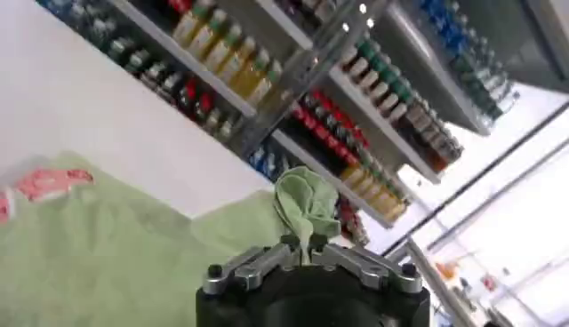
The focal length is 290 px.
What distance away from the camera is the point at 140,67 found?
1.138 metres

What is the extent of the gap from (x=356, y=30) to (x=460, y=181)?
1.811 metres

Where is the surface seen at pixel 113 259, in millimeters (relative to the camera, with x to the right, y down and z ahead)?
(-138, 73, 233)

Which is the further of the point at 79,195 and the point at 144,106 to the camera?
the point at 144,106

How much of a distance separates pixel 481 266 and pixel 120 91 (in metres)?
3.294

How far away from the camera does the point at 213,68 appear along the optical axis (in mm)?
1164

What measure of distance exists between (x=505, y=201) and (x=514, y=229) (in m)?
0.360

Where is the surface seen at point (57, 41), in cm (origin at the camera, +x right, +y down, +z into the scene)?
(-30.6, -16.9, 39.1)

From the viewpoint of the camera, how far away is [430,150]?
1516 mm

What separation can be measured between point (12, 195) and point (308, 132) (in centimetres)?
119.7

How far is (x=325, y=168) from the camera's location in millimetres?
1402

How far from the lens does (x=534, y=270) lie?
111.85 inches

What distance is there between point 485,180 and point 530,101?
2.168ft

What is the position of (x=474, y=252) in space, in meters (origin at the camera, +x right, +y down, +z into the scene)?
(1.748, 0.789, 2.690)

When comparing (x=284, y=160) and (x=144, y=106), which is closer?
(x=144, y=106)

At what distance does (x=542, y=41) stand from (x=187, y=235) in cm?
169.3

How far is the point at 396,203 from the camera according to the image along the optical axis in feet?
5.158

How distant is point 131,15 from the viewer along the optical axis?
1019 mm

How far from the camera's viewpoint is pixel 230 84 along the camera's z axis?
47.69 inches

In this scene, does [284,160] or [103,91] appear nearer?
[103,91]

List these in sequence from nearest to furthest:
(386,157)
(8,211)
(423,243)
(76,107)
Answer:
(8,211), (76,107), (386,157), (423,243)

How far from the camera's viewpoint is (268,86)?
1222 millimetres

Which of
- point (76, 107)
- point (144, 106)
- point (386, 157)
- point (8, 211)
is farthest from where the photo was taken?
point (386, 157)
